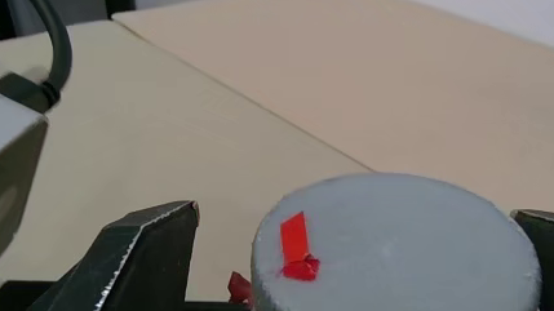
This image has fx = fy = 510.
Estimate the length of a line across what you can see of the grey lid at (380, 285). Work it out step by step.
Real size ≈ 4.4 cm
Endpoints: (253, 285), (539, 285)
Size in the image = 539 - 253 = 286 px
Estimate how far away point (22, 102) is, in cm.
12.2
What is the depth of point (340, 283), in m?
0.074
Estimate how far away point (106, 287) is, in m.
0.064
